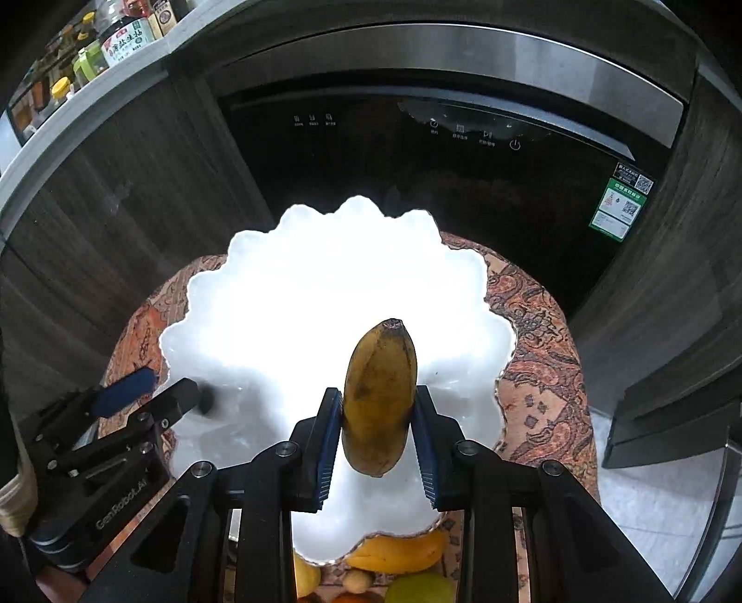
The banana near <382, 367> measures 1.0 in across.
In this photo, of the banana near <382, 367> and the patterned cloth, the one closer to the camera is the banana.
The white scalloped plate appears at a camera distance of 10.5 in.
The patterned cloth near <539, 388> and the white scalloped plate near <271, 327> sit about 9.9 in from each other.
